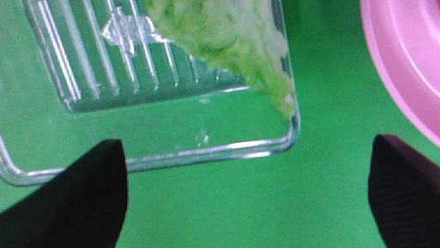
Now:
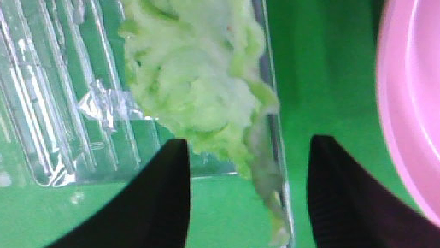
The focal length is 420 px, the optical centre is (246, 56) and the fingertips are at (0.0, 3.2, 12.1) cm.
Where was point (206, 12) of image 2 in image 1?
out of view
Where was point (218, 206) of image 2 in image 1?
[229, 114]
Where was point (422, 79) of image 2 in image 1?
out of view
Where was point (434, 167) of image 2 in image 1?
[411, 76]
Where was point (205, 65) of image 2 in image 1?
out of view
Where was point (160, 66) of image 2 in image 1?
out of view
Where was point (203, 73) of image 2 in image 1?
out of view
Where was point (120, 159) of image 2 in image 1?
[141, 82]
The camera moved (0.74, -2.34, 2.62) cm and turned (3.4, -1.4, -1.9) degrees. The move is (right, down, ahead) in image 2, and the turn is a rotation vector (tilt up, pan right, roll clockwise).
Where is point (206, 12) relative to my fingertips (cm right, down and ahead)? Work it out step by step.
Same point in image 1: out of view, so can't triangulate
Depth by eye ≈ 15.9 cm
Right of the camera = (x - centre x) * depth / focal length = (206 - 246) * 15.9 / 420 = -1.5 cm
Down from the camera = (y - centre y) * depth / focal length = (12 - 56) * 15.9 / 420 = -1.7 cm
Offset = (right, down, depth) - fingertips = (-1.5, -1.7, 15.9) - (0.0, 3.2, 12.1) = (-1.5, -4.9, 3.8) cm
Is that point where the fingertips would close? no
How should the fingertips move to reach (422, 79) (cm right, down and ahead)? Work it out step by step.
Same point in image 1: out of view, so can't triangulate
Depth by eye ≈ 16.4 cm
Right of the camera = (x - centre x) * depth / focal length = (422 - 246) * 16.4 / 420 = 6.9 cm
Down from the camera = (y - centre y) * depth / focal length = (79 - 56) * 16.4 / 420 = 0.9 cm
Offset = (right, down, depth) - fingertips = (6.9, 0.9, 16.4) - (0.0, 3.2, 12.1) = (6.9, -2.3, 4.3) cm
Is that point where the fingertips would close? no
